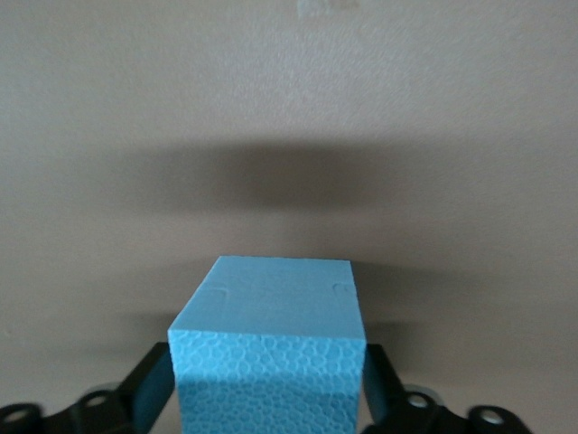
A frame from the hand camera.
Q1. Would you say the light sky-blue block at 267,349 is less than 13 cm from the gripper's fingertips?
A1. Yes.

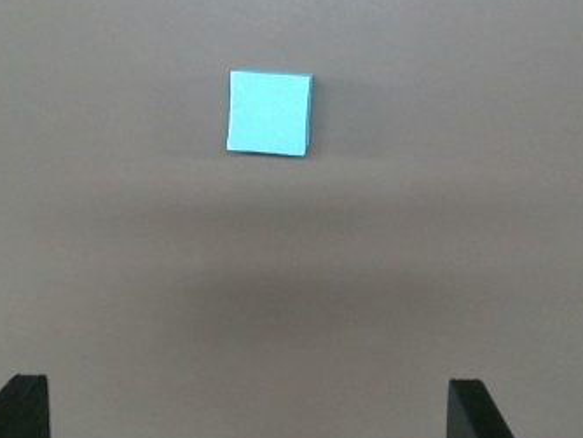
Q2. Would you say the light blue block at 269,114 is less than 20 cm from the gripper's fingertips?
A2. No.

